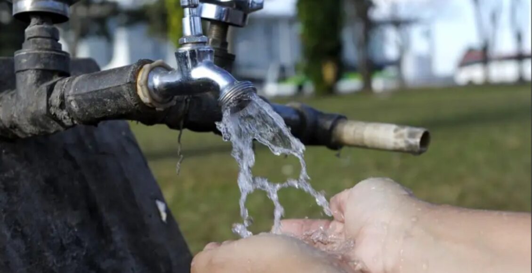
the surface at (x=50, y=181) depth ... 954 mm
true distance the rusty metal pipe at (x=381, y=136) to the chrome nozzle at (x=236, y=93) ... 287 mm
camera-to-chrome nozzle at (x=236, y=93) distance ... 807 mm
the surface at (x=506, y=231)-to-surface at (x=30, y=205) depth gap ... 195 mm
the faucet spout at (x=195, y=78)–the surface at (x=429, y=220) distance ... 196 mm
